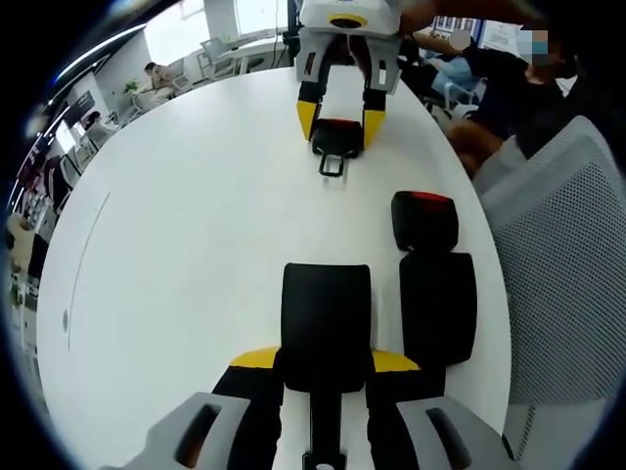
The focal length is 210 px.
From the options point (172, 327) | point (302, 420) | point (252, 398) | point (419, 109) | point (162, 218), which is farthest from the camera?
point (419, 109)

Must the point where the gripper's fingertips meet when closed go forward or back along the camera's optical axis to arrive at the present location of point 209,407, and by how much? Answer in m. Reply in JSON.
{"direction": "back", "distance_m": 0.066}

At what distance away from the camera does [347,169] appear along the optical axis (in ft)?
0.651

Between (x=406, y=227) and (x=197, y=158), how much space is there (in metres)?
0.263

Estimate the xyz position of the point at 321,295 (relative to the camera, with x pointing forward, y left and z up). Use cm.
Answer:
(11.4, 0.0, -2.6)

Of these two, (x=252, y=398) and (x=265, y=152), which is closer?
(x=252, y=398)

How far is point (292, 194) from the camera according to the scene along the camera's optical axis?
18.5 cm

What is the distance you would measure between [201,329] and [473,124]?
0.957 meters

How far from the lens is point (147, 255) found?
6.36 inches

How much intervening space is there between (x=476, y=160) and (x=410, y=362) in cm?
78.9

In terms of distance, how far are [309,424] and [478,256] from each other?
0.201 metres

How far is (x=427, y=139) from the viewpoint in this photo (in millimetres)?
230

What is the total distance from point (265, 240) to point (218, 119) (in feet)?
0.868

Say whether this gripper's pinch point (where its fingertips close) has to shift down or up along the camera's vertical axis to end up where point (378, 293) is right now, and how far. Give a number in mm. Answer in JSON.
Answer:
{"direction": "up", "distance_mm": 26}

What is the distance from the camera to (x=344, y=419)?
0.107m

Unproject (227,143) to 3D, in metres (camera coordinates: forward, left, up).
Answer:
(0.230, 0.125, 0.140)

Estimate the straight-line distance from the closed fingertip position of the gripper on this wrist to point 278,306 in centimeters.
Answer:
4.7

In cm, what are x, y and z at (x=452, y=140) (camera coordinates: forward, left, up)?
(58.5, -48.9, 40.5)

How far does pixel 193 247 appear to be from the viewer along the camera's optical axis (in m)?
0.164

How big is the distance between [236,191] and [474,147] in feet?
2.627

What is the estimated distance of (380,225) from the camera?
170 millimetres

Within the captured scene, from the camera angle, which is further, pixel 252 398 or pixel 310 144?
pixel 310 144

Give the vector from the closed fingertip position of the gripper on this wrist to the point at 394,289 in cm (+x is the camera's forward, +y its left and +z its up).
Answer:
(3.1, -5.1, 2.8)

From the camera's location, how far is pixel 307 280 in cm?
11.8

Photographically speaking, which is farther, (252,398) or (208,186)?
(208,186)

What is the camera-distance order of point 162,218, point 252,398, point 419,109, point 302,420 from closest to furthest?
point 252,398, point 302,420, point 162,218, point 419,109

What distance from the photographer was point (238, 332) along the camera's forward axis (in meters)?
0.134
